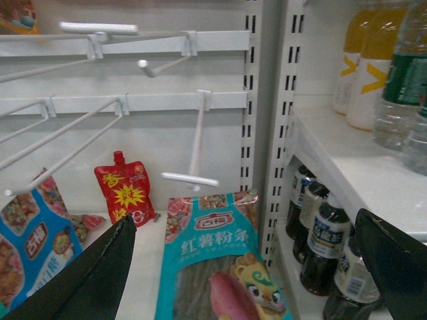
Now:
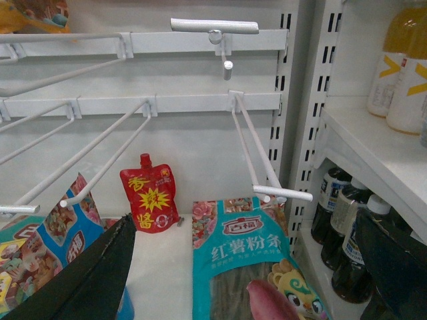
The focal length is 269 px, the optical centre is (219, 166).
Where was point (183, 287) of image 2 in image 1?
[152, 279]
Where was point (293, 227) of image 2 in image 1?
[270, 223]
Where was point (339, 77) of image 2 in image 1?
[306, 77]
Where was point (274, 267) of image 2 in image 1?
[238, 260]
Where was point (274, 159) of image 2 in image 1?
[247, 157]
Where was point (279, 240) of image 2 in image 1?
[247, 234]
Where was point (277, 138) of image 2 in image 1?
[248, 136]
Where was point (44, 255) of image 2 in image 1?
[0, 244]
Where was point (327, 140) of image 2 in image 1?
[294, 137]
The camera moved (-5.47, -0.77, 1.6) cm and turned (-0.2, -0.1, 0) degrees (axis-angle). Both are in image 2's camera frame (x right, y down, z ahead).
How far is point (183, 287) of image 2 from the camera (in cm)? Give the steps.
Match in image 1: (152, 279)
Lens distortion: small
With the camera's turn undone = (152, 279) rotated by (0.2, 0.1, 0) degrees = (153, 278)
Disparity in x = 153 - 183 = -30 px
Pixels from centre = 153 - 219 = -66 px
Depth = (focal length * move right - pixels from centre * move ahead) / disparity = (269 * (-5.47) - (-66) * 1.6) / (-30) = (-1471.43 - (-105.6)) / (-30) = -1365.83 / (-30) = 45.5 cm
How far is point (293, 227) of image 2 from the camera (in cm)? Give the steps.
Match in image 1: (270, 223)
Lens distortion: small
With the camera's turn undone = (270, 223) rotated by (0.2, 0.1, 0) degrees = (270, 222)
Disparity in x = 270 - 293 = -23 px
Pixels from centre = 270 - 219 = 51 px
Depth = (focal length * move right - pixels from centre * move ahead) / disparity = (269 * (-5.47) - 51 * 1.6) / (-23) = (-1471.43 - 81.6) / (-23) = -1553.03 / (-23) = 67.5 cm
